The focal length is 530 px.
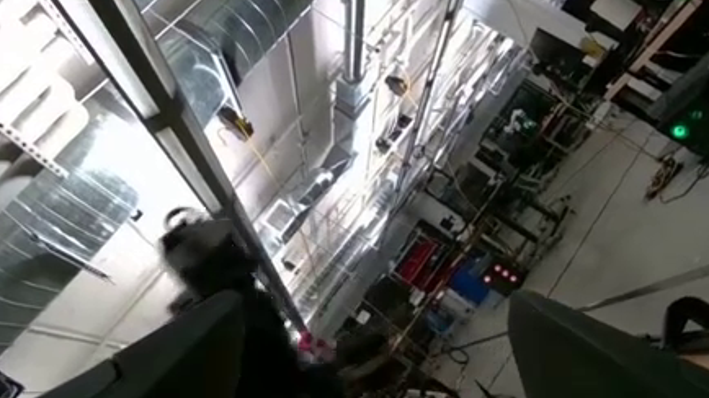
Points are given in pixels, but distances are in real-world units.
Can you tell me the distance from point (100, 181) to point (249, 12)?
3.904ft

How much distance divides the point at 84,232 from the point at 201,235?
8.682ft

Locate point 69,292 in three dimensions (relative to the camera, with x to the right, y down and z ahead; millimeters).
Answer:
(-1891, 621, 3410)

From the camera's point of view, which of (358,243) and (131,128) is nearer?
(131,128)

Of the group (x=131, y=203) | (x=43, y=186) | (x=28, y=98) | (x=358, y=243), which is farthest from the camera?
(x=358, y=243)

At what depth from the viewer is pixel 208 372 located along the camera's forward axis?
0.081 metres

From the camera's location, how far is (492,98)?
5686 mm

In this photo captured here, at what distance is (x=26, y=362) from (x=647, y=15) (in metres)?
4.612

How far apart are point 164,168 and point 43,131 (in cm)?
104.0

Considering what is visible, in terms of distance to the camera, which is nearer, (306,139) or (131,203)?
(131,203)

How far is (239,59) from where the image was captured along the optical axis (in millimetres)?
2904

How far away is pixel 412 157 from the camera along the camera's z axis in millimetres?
5675

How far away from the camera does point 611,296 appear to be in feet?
12.028

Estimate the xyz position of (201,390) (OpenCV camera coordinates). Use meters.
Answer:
(-0.023, 0.029, 0.078)

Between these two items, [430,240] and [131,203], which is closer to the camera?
[131,203]

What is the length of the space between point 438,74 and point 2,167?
173.62 inches

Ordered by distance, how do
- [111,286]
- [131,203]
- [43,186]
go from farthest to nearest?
[111,286] > [131,203] > [43,186]

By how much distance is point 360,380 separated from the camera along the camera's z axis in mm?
394

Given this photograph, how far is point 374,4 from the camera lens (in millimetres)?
4326

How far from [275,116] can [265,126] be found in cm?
13.4

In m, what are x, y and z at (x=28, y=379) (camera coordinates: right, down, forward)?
(-2.208, 1.221, 3.437)

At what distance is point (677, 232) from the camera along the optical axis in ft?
11.204

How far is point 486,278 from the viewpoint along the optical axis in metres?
5.705
